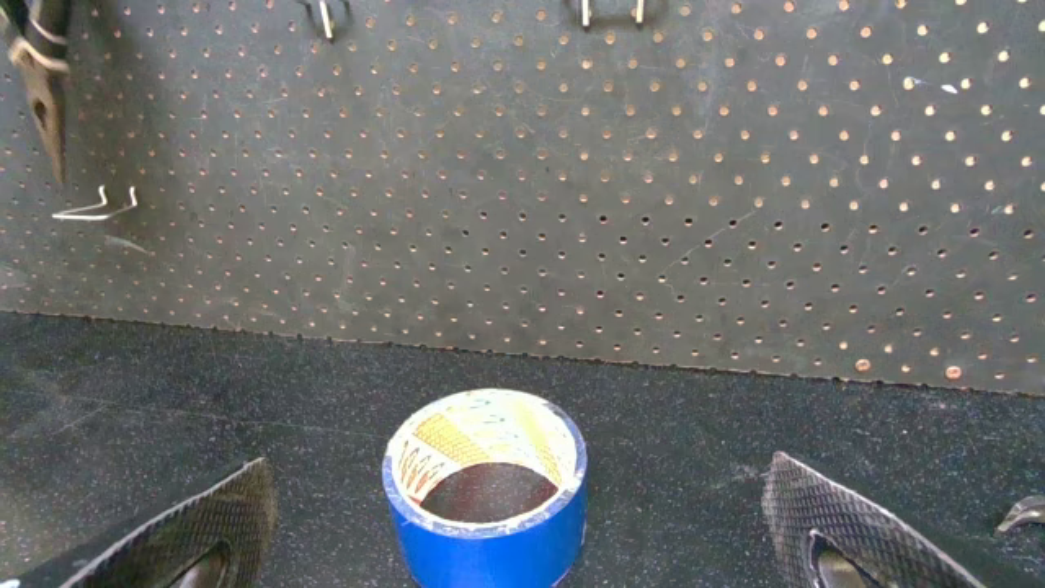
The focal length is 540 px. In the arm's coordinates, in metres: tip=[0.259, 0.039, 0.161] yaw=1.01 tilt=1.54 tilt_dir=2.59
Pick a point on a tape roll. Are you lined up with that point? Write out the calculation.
Tape roll: pixel (487, 487)
Spot straight below the gripper: below the picture
Offset right in the picture: about -0.026 m
Offset up in the picture: about 0.128 m
Picture right, in the arm's axes = (cos(yaw), sin(yaw)) = (cos(1.01), sin(1.01)) = (0.532, 0.847)
Picture up, in the arm's axes = (-sin(yaw), cos(yaw)) = (-0.847, 0.532)
Move = offset right * picture right + offset up * picture up = -0.026 * (0.532, 0.847) + 0.128 * (-0.847, 0.532) = (-0.122, 0.046) m
Goal = tip + move = (0.259, 0.039) + (-0.122, 0.046) = (0.137, 0.085) m
Distance to move = sqrt((-0.122)^2 + 0.046^2) = 0.130 m
Lined up (within 0.02 m)? 0.130 >= 0.02, so no
